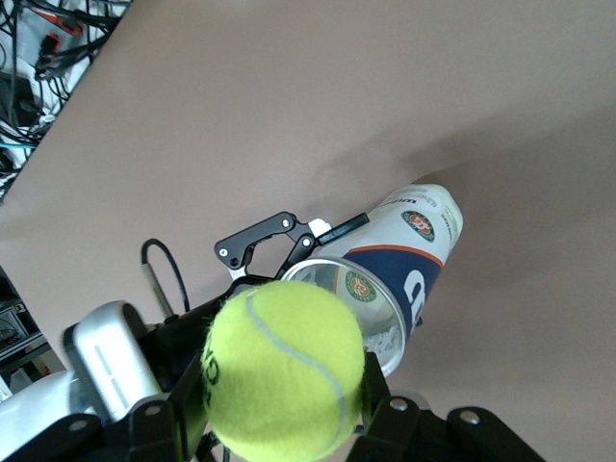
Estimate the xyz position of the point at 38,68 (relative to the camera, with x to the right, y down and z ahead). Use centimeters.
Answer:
(-41.7, -25.1, 56.5)

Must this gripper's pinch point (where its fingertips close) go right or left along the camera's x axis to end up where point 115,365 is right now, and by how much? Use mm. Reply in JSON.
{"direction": "left", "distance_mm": 80}

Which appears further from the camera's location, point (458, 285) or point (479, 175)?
point (458, 285)

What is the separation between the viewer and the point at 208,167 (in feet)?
1.604

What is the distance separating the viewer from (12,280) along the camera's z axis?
103.2 cm

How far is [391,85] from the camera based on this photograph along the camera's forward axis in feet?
1.106

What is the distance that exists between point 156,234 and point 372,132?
40.6 centimetres

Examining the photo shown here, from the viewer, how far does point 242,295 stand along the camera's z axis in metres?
0.145

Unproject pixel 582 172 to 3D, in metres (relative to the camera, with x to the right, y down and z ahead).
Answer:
(0.216, -0.047, 0.292)

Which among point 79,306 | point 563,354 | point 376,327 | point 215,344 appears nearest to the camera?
point 215,344

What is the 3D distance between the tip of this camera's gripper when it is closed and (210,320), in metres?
0.096

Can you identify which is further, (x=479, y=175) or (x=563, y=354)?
(x=563, y=354)

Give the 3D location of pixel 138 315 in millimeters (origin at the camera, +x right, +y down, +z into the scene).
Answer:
(-92, 44, 198)

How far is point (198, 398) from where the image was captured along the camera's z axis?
13.1cm

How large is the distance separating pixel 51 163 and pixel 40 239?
245 millimetres

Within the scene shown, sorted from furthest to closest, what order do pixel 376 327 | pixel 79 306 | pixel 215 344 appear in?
pixel 79 306 > pixel 376 327 > pixel 215 344

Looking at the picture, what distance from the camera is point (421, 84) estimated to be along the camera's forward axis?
12.80 inches

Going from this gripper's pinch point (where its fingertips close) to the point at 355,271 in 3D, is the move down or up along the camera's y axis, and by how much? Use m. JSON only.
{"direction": "up", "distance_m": 0.041}

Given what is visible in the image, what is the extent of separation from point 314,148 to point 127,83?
29.8 cm

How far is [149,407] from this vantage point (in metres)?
0.112

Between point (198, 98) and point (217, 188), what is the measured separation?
0.113m

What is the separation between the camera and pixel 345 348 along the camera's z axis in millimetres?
134

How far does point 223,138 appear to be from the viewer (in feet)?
1.498

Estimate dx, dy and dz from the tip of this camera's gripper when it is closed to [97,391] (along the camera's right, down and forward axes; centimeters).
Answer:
(-8.9, 1.5, 1.0)

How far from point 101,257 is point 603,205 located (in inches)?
30.53

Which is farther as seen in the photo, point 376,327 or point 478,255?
point 478,255

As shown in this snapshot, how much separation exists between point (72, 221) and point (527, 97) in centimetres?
78.3
